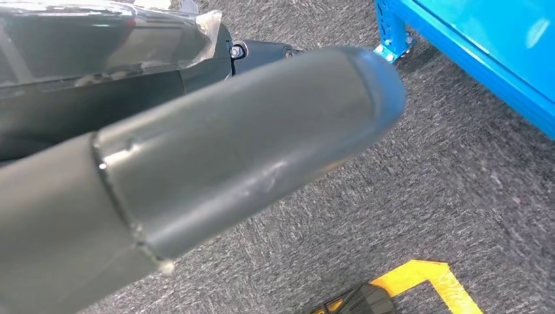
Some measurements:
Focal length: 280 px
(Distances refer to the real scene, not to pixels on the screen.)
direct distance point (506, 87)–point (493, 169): 26.3 cm
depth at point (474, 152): 59.9 cm
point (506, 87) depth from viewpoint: 38.5 cm
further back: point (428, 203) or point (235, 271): Point (235, 271)
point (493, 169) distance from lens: 57.8 cm
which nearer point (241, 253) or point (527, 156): Point (527, 156)
